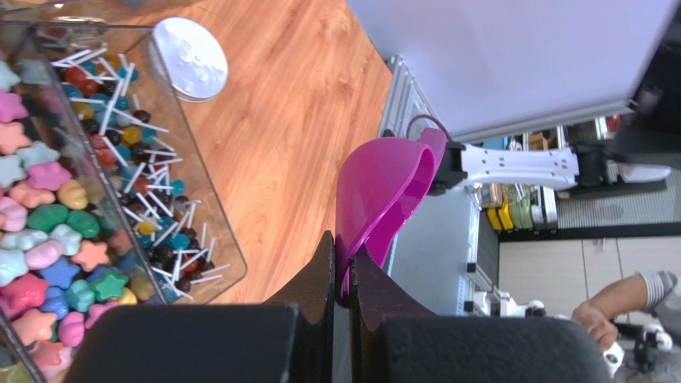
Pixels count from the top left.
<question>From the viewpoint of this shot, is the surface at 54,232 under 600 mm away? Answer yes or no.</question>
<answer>Yes</answer>
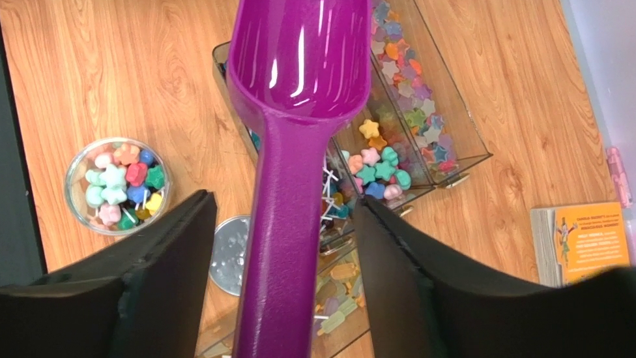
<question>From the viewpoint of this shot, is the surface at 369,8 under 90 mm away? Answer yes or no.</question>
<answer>No</answer>
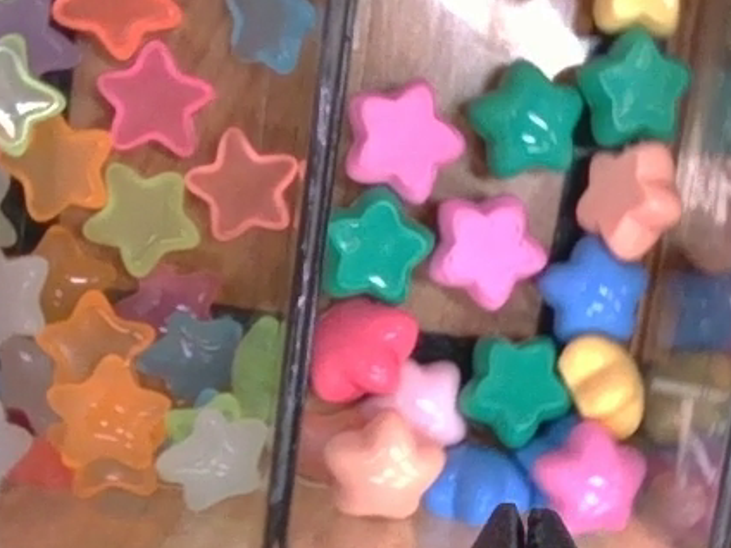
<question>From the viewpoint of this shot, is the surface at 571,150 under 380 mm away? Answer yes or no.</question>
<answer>Yes</answer>
